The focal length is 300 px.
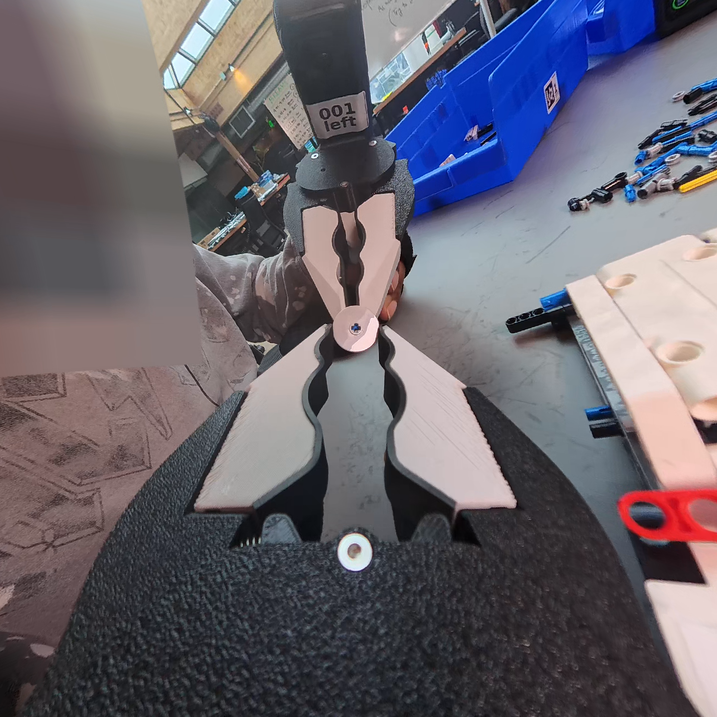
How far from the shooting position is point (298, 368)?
10.4 centimetres

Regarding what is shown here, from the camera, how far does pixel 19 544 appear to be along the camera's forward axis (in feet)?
0.60

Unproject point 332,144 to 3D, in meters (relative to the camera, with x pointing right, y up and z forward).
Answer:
(-0.019, 0.162, 0.227)

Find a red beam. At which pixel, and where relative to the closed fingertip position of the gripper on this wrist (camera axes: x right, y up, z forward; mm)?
(667, 516), offset (55, -42, -100)

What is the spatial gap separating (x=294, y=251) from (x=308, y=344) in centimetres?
25.1

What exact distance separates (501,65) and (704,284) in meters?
0.34

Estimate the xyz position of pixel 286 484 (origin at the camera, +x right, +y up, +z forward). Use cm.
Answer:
(-1.6, -2.8, 6.7)

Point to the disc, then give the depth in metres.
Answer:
(365, 338), 0.153 metres

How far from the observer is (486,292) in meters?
0.25

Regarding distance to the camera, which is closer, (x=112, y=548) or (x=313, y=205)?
(x=112, y=548)

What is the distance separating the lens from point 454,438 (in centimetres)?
7.8

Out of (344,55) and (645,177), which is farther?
(645,177)

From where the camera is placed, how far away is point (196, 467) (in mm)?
70

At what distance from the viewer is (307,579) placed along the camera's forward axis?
1.90 inches

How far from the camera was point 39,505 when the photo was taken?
0.635ft

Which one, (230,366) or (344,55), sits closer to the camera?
(344,55)

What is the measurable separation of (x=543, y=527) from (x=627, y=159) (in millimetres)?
329

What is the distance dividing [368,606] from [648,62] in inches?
22.08

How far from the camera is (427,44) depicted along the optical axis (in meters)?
2.13
